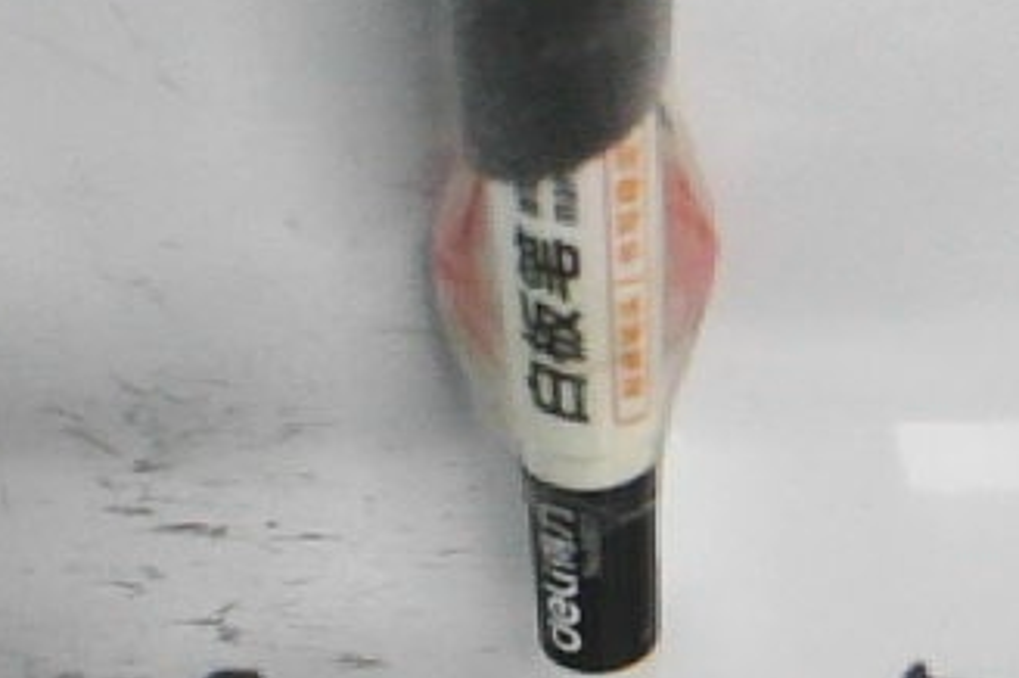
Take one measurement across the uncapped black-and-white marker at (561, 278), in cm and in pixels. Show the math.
Physical size ~ 2.9 cm
Edge pixels: (433, 278), (712, 278)
Size in pixels = 712 - 433 = 279 px
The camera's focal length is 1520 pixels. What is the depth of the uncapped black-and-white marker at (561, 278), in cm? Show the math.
Depth = focal length * physical size / size in pixels = 1520 * 2.9 / 279 = 15.8 cm
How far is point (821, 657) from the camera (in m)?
0.212
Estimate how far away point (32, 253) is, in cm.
16.4
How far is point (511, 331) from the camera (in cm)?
14.8
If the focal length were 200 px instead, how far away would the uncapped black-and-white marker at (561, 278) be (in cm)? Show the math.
Depth = focal length * physical size / size in pixels = 200 * 2.9 / 279 = 2.1 cm
